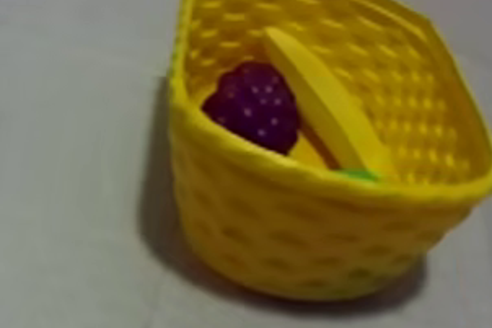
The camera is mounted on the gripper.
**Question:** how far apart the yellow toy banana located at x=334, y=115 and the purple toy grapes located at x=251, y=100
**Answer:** 7.3cm

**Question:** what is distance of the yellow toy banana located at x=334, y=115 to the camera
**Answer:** 40.8cm

